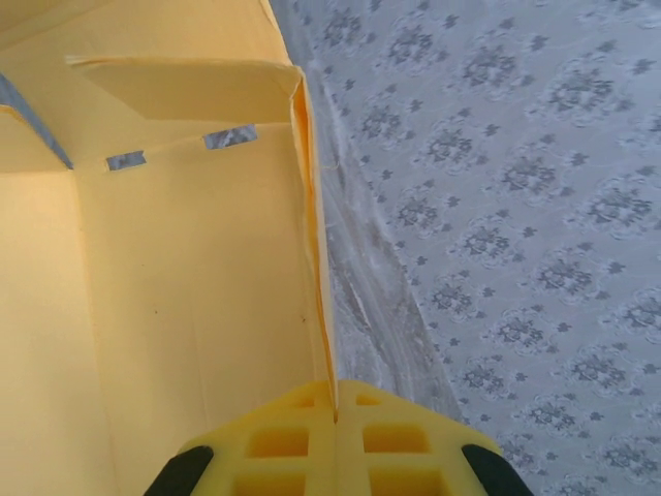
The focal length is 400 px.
Which is nearest the camera out of pixel <276, 319> and pixel <317, 148>?
pixel <276, 319>
Kindly provide the distance between pixel <276, 319> and pixel <638, 331>. I need it in meters.
0.454m
What's the distance to pixel <123, 319> from the camera position in meters?
0.113m
What's the camera depth reading for pixel <198, 353> in meters?
0.109m
By what amount is pixel <385, 101> deeper than pixel <270, 438> in meters?
0.391m
Pixel <317, 148> and pixel <123, 319>: distance in meters?
0.349m
What is the distance between pixel <270, 438> and pixel <198, 353>, measured point to point in meters?
0.045m
